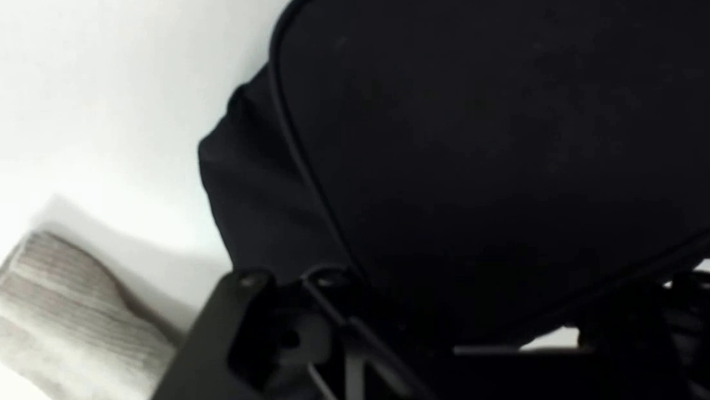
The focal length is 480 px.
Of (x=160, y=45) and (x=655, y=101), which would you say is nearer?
(x=655, y=101)

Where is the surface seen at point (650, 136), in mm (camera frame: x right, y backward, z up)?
(73, -115, 16)

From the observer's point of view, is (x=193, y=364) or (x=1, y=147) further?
(x=1, y=147)

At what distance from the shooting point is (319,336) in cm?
11.8

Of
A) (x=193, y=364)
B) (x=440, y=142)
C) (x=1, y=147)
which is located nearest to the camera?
(x=193, y=364)

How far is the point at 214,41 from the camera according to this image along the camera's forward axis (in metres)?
0.150

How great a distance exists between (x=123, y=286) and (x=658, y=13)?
0.201 meters

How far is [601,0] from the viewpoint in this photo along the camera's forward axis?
11.5cm

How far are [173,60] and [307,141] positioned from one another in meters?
0.052

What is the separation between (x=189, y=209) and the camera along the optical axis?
179 millimetres

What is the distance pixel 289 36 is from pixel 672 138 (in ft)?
0.350

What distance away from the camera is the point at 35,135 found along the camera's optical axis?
16.2 centimetres

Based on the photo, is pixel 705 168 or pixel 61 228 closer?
pixel 705 168

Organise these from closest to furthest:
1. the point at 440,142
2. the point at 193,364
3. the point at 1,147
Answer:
the point at 193,364, the point at 440,142, the point at 1,147

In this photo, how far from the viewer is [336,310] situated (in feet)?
0.376

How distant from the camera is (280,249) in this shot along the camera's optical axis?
0.170m

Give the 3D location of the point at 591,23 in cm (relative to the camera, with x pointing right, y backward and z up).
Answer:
(5.9, -11.6, 4.4)

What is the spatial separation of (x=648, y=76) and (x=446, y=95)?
50mm

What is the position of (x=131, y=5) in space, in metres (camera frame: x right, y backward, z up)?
(-0.066, -0.143, 0.058)

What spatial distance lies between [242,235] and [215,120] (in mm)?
41

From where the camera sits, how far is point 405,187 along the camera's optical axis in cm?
13.4

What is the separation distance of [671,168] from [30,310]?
211mm

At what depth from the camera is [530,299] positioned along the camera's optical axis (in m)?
0.127
